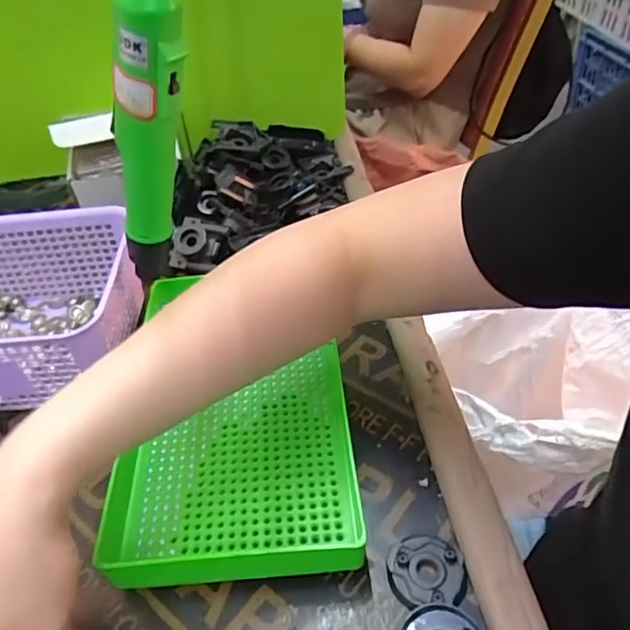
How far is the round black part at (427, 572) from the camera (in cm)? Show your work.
Opposite edges: (386, 571), (466, 571)
Real span ≈ 4.4 cm
Span in the image = 466 − 386 = 80 px
Focal length ≈ 560 px
Depth = focal length × real span / span in the image = 560 × 4.4 / 80 = 30.8 cm
